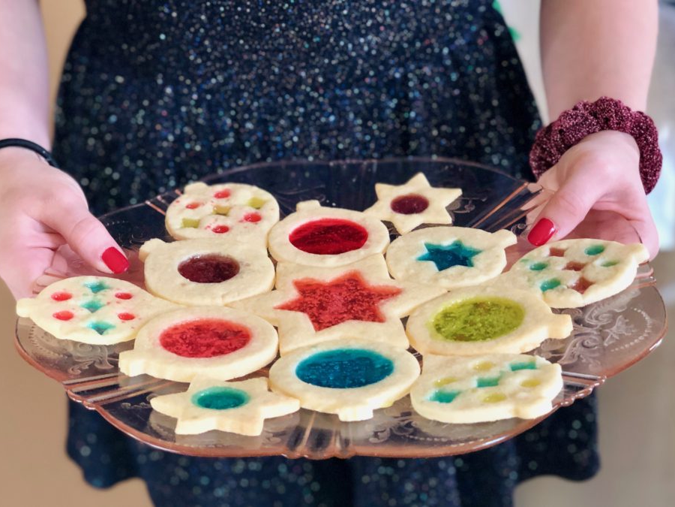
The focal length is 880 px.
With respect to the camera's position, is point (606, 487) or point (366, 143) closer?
point (366, 143)

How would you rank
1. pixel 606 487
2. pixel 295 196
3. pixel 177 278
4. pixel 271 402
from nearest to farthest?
pixel 271 402 → pixel 177 278 → pixel 295 196 → pixel 606 487

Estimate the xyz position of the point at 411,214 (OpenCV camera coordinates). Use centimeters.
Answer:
(6, -3, 75)

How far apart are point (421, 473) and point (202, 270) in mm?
289

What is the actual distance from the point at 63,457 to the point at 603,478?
912 millimetres

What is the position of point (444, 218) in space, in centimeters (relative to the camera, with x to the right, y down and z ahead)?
(9, -3, 74)

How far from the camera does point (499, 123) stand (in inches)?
34.1

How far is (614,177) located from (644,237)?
7cm

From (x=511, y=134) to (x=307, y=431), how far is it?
1.54 feet

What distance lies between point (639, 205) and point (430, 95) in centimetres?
24

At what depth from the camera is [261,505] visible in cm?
88

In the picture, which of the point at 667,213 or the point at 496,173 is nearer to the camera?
the point at 496,173

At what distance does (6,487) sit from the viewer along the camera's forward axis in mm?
1383

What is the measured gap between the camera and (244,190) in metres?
0.79

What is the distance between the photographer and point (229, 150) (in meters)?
0.87

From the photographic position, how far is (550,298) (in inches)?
24.2

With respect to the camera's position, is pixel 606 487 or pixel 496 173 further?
pixel 606 487

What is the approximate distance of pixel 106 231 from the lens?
66cm

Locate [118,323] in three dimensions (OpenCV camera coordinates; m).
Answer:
(-0.15, 0.05, 0.61)

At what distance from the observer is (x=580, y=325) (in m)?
0.59

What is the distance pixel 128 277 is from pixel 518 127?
0.42m

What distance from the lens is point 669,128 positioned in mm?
1622

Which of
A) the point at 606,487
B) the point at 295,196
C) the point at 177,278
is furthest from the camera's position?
the point at 606,487
